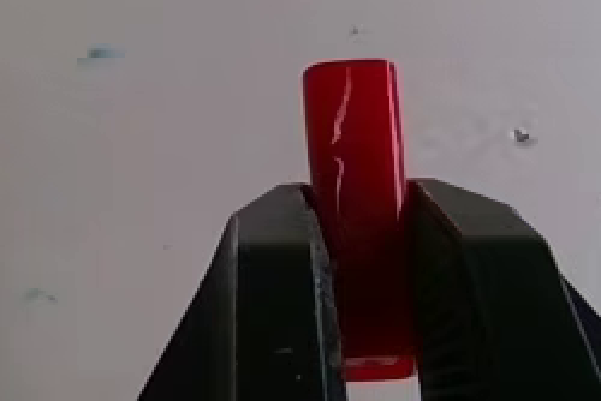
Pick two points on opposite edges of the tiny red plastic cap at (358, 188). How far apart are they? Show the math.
Physical size ≈ 3.3 cm
Edge pixels: (348, 60), (373, 378)
Size in the image = √((373 - 348)² + (378 - 60)²) = 319 px
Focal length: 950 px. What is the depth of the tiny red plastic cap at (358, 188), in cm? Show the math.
Distance = focal length · physical size / size in the image = 950 · 3.3 / 319 = 9.8 cm
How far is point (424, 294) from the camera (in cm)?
8.9
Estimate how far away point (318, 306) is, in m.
0.071
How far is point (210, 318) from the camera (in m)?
0.073
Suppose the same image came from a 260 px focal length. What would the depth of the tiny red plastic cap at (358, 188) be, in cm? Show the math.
Distance = focal length · physical size / size in the image = 260 · 3.3 / 319 = 2.7 cm
